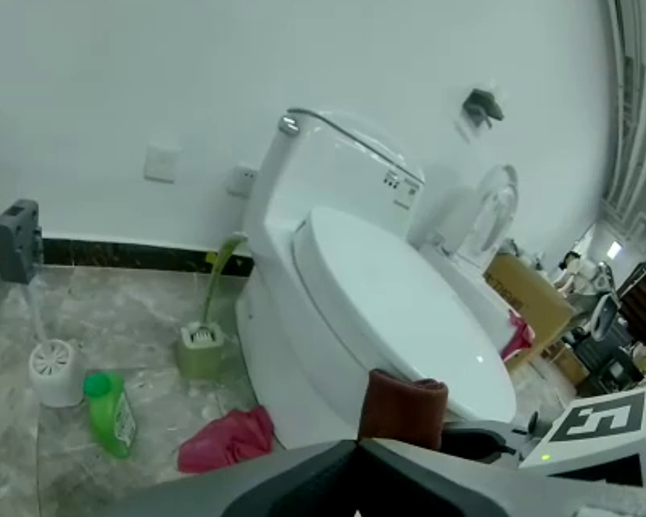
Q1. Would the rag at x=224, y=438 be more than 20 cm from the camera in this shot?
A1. yes

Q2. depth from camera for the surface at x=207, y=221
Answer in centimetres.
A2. 81.1 cm

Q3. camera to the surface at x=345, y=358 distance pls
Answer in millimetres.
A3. 255 mm

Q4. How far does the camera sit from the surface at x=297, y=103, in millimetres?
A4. 728 mm

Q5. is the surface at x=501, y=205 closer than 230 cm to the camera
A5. yes

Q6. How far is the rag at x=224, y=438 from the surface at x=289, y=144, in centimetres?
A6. 61.4 cm

